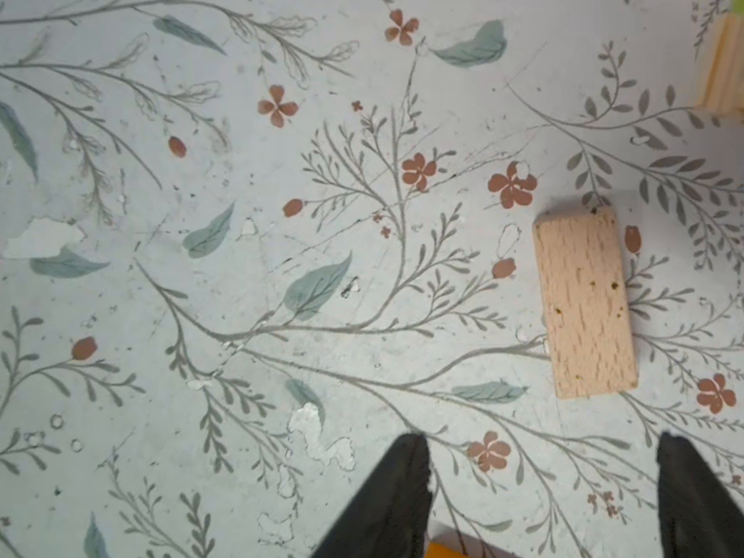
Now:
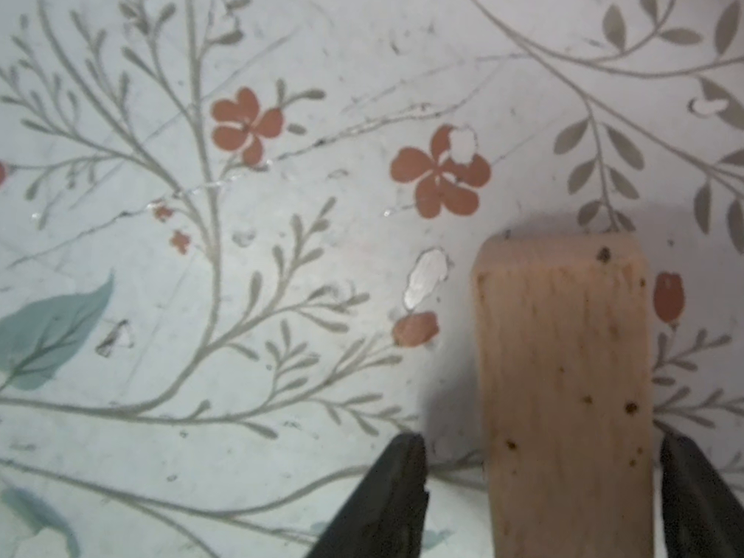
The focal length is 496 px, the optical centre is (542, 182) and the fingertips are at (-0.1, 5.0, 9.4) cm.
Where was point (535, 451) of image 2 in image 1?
[569, 313]
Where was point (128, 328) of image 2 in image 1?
[357, 281]
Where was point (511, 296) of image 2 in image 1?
[552, 234]
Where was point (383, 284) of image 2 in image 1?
[486, 245]
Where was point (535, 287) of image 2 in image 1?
[563, 228]
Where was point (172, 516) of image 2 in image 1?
[376, 389]
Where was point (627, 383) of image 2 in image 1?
[610, 272]
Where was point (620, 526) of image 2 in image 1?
[616, 351]
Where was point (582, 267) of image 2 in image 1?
[584, 218]
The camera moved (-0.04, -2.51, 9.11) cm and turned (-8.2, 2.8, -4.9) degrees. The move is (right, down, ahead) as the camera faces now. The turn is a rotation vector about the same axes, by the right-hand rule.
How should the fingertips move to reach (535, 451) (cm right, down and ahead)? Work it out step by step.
In image 1: (569, 313)
Lens distortion: small
With the camera's turn undone = (569, 313) rotated by (8.2, -2.8, 4.9) degrees = (536, 240)
Shift in y = 240 − 451 = -211 px
Pixels from centre = 240 − 182 = 58 px
Depth = (focal length × move down − pixels from centre × move ahead) ÷ shift = (496 × (-2.51) − 58 × 9.11) ÷ (-211) = (-1244.96 − 528.38) ÷ (-211) = -1773.34 ÷ (-211) = 8.4 cm
Right of the camera ≈ -0.1 cm
Down from the camera ≈ 4.3 cm
From the fingertips = (right, down, depth) − fingertips = (-0.1, 4.3, 8.4) − (-0.1, 5.0, 9.4) = (0.0, -0.7, -1.0) cm
Between the fingers? maybe
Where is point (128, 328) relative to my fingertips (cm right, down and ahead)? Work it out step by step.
In image 1: (357, 281)
Lens distortion: small
With the camera's turn undone = (357, 281) rotated by (8.2, -2.8, 4.9) degrees = (327, 193)
Shift in x = 327 − 128 = 199 px
Pixels from centre = 327 − 542 = -215 px
Depth = (focal length × move right − pixels from centre × move ahead) ÷ shift = (496 × (-0.04) − (-215) × 9.11) ÷ 199 = (-19.84 − (-1958.65)) ÷ 199 = 1938.81 ÷ 199 = 9.7 cm
Right of the camera ≈ -8.2 cm
Down from the camera ≈ 2.7 cm
From the fingertips = (right, down, depth) − fingertips = (-8.2, 2.7, 9.7) − (-0.1, 5.0, 9.4) = (-8.1, -2.3, 0.3) cm
Between the fingers? no
